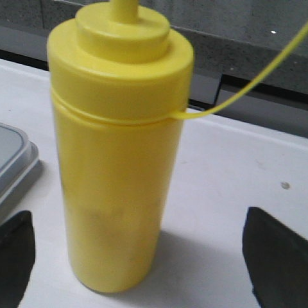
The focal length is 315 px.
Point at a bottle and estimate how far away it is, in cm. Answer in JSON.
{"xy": [118, 148], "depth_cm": 12.8}
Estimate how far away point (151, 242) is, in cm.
19.8
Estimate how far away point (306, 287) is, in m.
0.07
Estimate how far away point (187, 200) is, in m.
0.28
